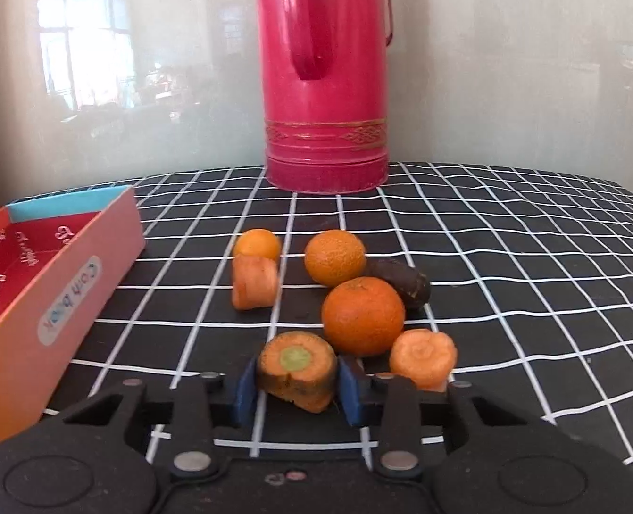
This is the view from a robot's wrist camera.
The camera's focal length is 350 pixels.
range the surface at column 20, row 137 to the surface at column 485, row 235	730 mm
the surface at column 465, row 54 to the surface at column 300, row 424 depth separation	275 mm
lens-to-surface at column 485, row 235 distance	283 mm
